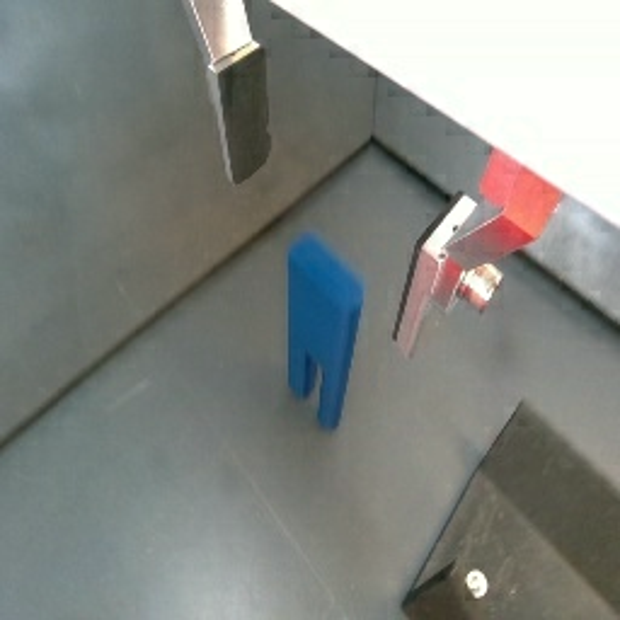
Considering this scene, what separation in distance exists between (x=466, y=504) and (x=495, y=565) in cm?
2.6

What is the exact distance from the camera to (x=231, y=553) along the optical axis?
0.685 feet

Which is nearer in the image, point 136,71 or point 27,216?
point 27,216

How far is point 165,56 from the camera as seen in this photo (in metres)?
0.265

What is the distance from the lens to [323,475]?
0.755 feet

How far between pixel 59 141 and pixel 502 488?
31.3 centimetres

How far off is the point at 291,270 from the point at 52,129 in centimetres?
17.3

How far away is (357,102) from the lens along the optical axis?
36.1cm

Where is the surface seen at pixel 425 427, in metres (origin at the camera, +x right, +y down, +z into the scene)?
(0.080, 0.058, 0.246)

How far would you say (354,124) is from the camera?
1.181ft

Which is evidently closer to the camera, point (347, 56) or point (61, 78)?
point (61, 78)

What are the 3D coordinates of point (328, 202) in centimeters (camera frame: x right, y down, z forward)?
(2.3, -7.3, 34.2)

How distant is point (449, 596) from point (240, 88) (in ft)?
0.529

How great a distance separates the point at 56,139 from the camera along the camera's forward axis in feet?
0.764

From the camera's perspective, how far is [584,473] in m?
0.200

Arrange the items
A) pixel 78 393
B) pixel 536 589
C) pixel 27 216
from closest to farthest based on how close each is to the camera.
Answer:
pixel 536 589
pixel 27 216
pixel 78 393

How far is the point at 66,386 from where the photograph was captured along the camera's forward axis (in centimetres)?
24.3

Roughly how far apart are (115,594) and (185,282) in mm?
153

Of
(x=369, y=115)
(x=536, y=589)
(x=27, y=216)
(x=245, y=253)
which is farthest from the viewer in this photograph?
(x=369, y=115)

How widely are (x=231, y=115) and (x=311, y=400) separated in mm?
162

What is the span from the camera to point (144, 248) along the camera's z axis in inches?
10.39

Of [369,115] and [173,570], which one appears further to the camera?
[369,115]

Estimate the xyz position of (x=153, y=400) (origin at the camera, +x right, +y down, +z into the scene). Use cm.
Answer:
(-9.8, 4.5, 24.9)
